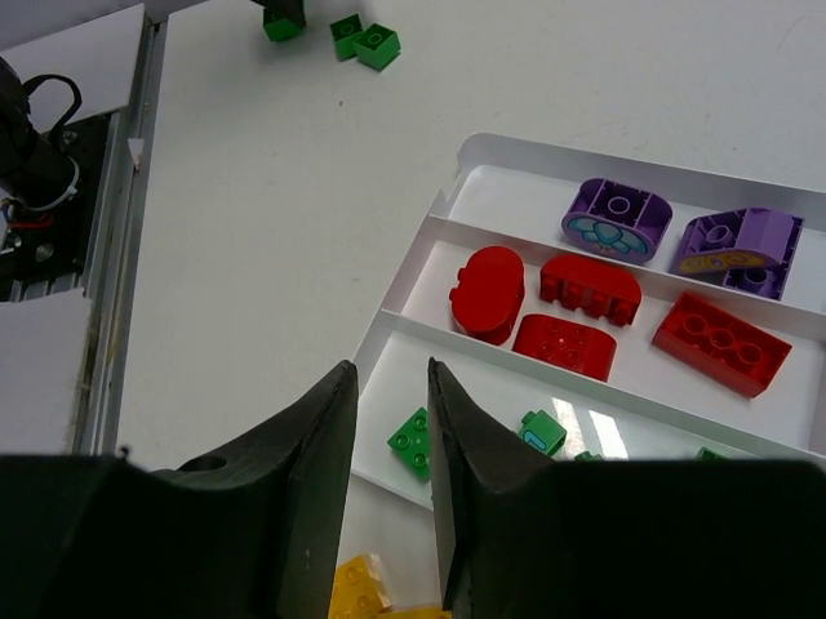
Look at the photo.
Relative to my gripper, is the green lego brick at (377,45) on the left or the right? Use a full sentence. With the gripper as reference, the green lego brick at (377,45) sits to the left.
Where does the purple lego at (617,219) sit laterally compared with the fingertips? Round it. Use a full sentence. Taken left-right from the claw, the purple lego at (617,219) is located 14cm right.
Forward gap along the tool axis between gripper tips and the white tray at (658,409)? Round it. Use a full sentence. The approach depth from the fingertips to the white tray at (658,409) is about 6cm.
How far forward is the purple lego at (617,219), measured from the fingertips along where the gripper points? Round it. Use a full sentence. The remaining forward travel before the fingers are even with the purple lego at (617,219) is 17cm.
Compute the distance from the fingertips to the small green lego at (543,432). Round it. Reply in plain English. Distance from the fingertips to the small green lego at (543,432): 16cm.
What's the sideways correction so the jaws line up with the white tray at (658,409)? Round it. Use a full sentence. The TCP must translate sideways to align with the white tray at (658,409), by 15cm right.
